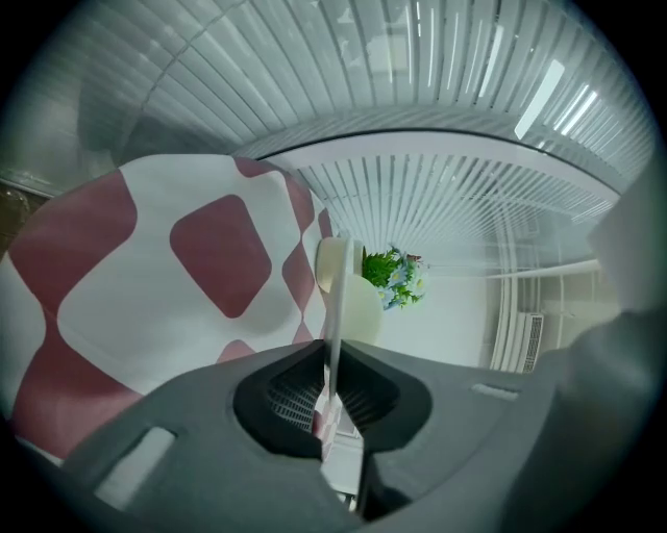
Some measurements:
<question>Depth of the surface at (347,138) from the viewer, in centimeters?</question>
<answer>13.8 cm.</answer>
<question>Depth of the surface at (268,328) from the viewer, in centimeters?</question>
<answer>14.7 cm.</answer>
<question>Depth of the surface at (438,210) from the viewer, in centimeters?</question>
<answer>33.1 cm.</answer>
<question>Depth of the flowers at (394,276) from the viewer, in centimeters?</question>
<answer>19.8 cm.</answer>
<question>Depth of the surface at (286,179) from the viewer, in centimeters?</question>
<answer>17.2 cm.</answer>
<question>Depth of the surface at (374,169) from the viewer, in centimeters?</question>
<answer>23.5 cm.</answer>
